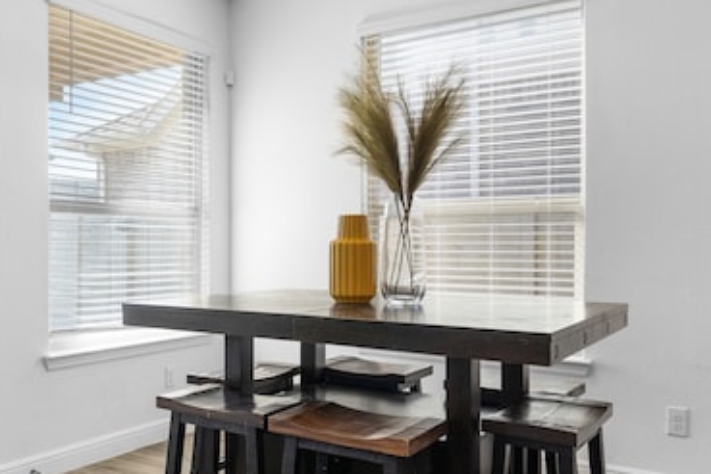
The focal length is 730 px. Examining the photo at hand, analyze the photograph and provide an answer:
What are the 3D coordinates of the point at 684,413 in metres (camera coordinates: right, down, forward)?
(1.40, 0.76, 3.25)

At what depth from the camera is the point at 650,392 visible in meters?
3.33

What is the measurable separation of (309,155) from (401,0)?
990mm

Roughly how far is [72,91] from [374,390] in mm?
2162

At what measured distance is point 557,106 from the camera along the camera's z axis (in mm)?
3581

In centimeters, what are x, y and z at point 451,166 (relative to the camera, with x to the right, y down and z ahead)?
(49, -36, 385)

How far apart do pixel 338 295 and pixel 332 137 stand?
1917 mm

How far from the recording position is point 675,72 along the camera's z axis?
3.30 meters

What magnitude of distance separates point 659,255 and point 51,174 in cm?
283

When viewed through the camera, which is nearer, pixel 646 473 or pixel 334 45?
pixel 646 473

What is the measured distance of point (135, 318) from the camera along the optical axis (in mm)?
2360

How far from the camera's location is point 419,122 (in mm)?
2345

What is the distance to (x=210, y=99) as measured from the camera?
4446 millimetres

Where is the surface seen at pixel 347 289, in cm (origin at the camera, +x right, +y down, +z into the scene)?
(-3, 18, 242)

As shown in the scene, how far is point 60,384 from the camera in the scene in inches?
136

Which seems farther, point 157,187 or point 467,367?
point 157,187

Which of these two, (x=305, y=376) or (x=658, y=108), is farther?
(x=658, y=108)

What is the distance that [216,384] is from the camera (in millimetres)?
2599

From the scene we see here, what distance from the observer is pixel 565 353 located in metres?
1.79

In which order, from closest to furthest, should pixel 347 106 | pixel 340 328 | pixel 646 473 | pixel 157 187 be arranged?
1. pixel 340 328
2. pixel 347 106
3. pixel 646 473
4. pixel 157 187

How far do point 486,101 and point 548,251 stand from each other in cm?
81

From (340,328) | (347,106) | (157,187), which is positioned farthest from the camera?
(157,187)

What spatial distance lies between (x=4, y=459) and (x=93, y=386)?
569mm
